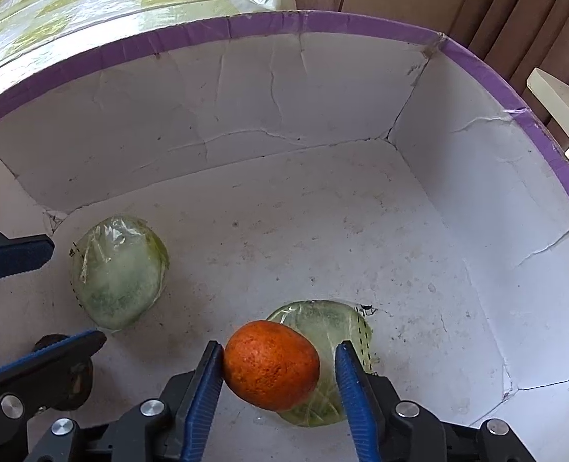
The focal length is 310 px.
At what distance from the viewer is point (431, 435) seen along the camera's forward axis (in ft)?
0.190

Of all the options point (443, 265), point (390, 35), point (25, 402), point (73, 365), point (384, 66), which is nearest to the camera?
point (25, 402)

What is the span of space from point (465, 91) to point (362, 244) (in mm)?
133

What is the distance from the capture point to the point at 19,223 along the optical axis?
0.473ft

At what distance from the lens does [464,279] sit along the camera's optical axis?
0.663ft

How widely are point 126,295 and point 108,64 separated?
11.9 cm

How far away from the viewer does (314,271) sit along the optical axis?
0.192 metres

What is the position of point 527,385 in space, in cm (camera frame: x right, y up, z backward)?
(17.6, -10.1, -14.9)

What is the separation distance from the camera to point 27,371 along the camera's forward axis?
0.060 m

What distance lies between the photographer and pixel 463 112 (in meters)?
0.181

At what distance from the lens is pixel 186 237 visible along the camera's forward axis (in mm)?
194

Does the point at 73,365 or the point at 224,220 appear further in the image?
the point at 224,220

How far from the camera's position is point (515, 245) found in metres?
0.166

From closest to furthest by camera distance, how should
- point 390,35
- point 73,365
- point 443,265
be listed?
1. point 73,365
2. point 390,35
3. point 443,265

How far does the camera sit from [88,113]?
0.138 meters

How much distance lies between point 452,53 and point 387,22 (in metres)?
0.051

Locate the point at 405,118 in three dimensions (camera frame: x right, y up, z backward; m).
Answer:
(0.099, 0.095, -0.232)

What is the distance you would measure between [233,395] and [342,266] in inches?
4.11

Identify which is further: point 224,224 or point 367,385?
point 224,224

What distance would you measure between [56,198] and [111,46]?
117mm

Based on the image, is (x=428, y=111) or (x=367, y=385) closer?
(x=367, y=385)

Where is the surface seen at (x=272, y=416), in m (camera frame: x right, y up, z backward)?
(-0.006, -0.100, -0.147)

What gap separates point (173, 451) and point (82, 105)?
0.165 metres
